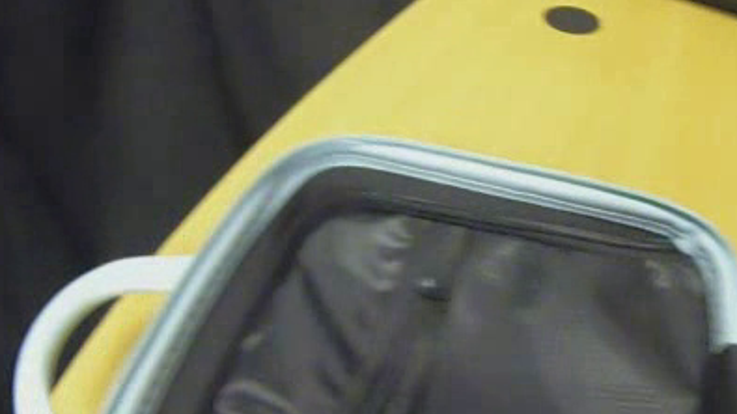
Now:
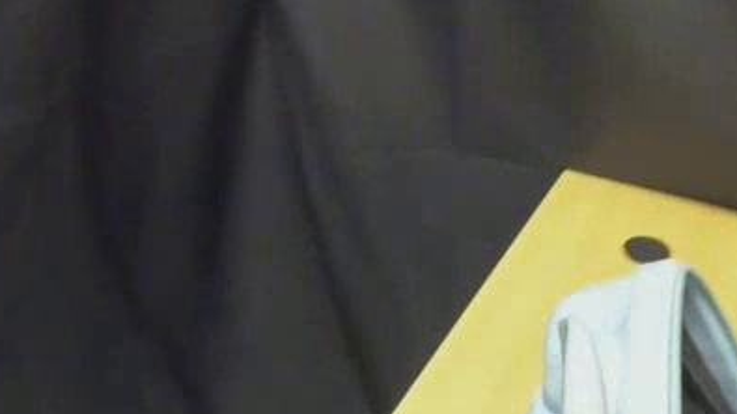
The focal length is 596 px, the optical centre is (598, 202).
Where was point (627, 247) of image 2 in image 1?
[549, 16]
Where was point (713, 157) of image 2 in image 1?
out of view
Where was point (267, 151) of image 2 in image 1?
out of view
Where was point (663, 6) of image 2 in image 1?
out of view
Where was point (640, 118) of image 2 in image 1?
out of view
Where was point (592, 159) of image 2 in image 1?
out of view
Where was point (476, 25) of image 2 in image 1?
out of view
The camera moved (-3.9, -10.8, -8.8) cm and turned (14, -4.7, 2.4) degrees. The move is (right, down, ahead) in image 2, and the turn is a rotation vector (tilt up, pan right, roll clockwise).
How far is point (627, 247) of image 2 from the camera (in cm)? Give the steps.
In image 1: (549, 16)
Lens distortion: too large to triangulate
Depth: about 63.4 cm
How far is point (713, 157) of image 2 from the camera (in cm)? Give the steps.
In image 1: out of view, so can't triangulate
Depth: about 67.7 cm
